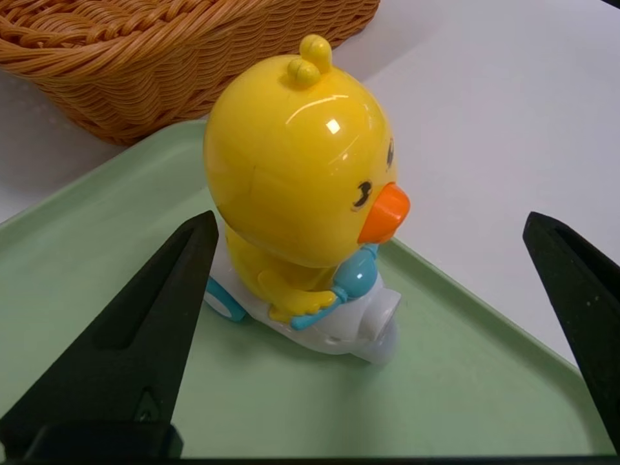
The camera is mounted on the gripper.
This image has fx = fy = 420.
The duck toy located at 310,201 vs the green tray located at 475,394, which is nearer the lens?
the duck toy

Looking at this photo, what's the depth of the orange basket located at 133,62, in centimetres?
roughly 15.8 centimetres

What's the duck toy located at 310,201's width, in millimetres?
roughly 53 millimetres

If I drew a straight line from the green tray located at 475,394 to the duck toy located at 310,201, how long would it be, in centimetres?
roughly 13.1 centimetres

